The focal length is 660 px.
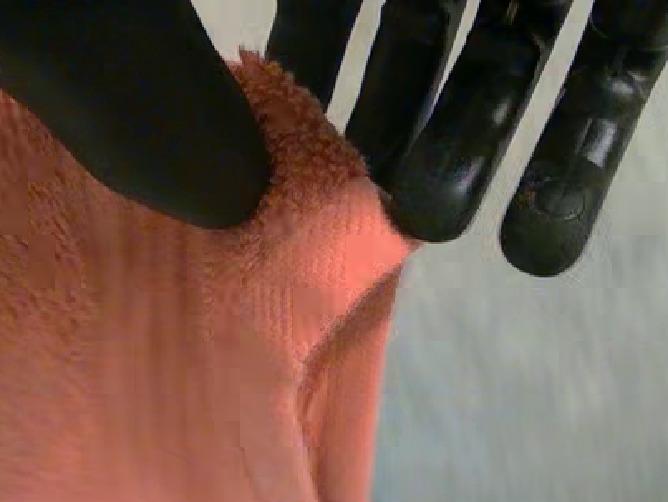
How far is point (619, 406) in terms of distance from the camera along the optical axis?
64.2cm

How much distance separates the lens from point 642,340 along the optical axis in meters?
0.61

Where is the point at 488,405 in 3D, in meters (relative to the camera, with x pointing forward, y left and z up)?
(0.668, -0.158, -0.159)

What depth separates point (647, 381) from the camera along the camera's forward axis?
2.055 feet

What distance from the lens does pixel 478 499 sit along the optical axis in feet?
2.35

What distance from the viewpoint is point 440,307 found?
24.94 inches

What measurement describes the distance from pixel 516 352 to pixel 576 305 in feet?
0.24

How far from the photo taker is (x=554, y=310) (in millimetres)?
615

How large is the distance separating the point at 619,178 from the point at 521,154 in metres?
0.09

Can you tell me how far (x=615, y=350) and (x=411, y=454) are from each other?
241 millimetres

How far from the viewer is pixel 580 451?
67.0 cm

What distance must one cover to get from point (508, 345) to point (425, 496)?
0.21 m

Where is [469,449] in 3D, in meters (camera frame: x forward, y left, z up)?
(0.692, -0.145, -0.212)

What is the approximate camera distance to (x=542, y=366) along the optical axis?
64.0 centimetres

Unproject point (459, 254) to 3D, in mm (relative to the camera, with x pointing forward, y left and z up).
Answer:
(609, -117, -3)

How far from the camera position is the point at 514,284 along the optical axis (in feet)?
2.00
